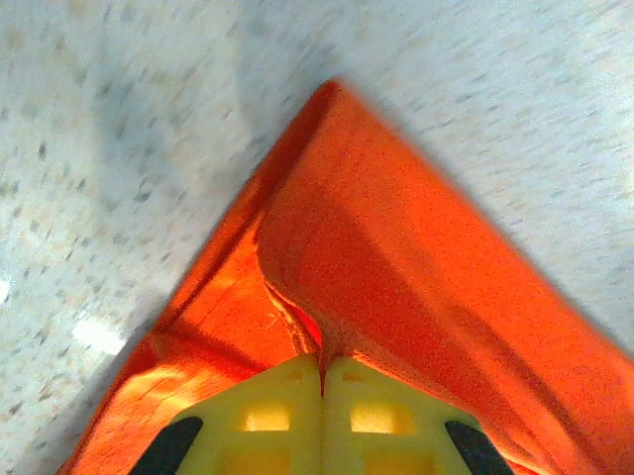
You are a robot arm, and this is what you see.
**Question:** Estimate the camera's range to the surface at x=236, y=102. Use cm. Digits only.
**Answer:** 12

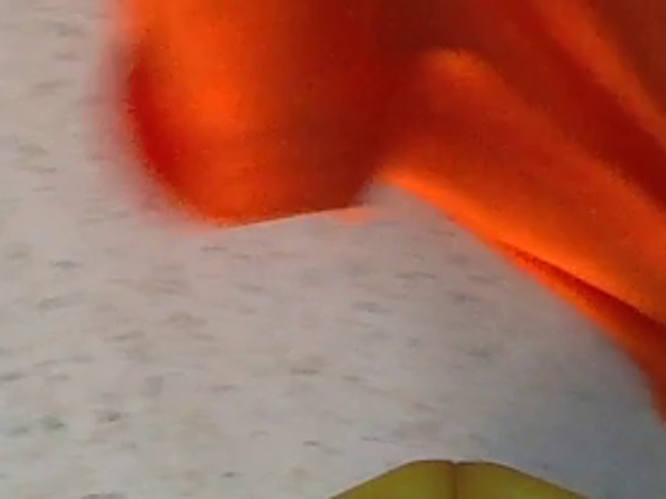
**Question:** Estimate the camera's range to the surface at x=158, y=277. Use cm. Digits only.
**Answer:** 29

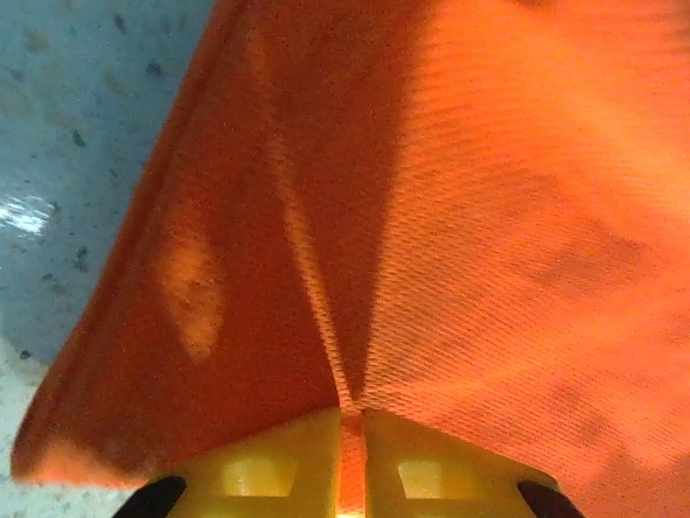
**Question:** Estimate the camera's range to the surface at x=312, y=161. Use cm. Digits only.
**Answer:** 7

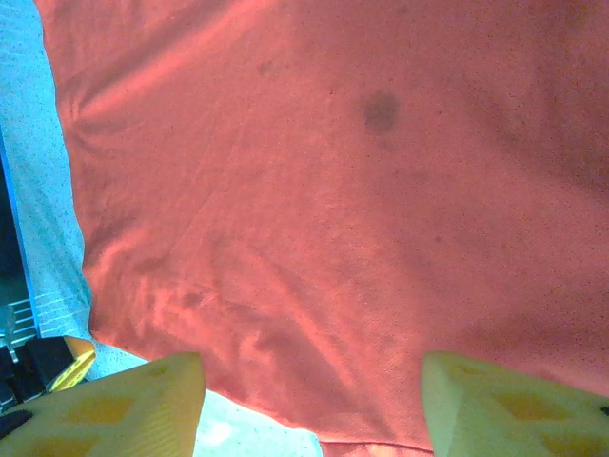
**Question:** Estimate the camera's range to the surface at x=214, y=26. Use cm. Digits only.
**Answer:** 26

